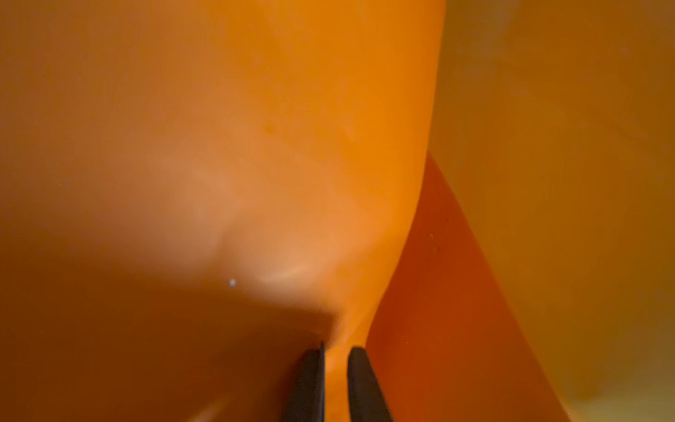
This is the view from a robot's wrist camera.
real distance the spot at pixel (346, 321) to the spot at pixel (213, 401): 4.8 cm
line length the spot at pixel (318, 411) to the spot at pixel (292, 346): 2.2 cm
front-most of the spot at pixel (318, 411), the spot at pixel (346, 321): The spot at pixel (318, 411)
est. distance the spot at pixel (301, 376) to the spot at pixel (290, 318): 1.4 cm
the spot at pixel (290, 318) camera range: 8.9 cm
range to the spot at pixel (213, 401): 7.7 cm
